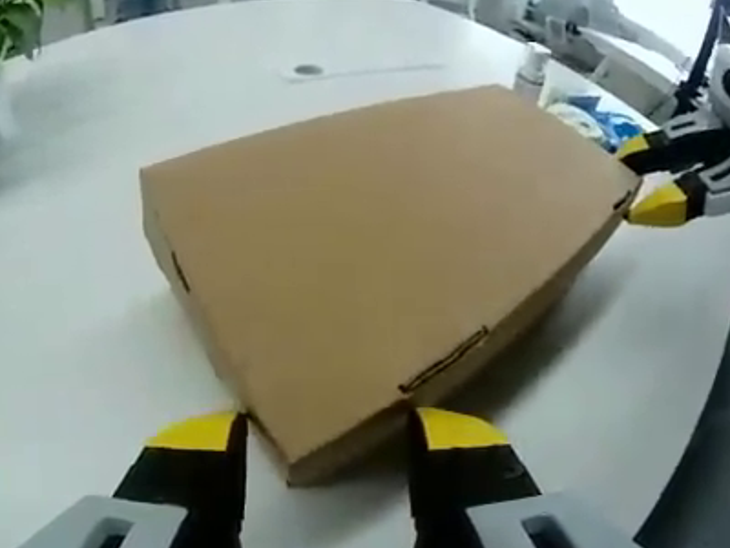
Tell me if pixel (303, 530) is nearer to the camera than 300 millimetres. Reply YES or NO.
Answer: YES
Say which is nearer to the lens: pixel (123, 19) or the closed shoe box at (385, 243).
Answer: the closed shoe box at (385, 243)
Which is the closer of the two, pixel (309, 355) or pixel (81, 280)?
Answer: pixel (309, 355)
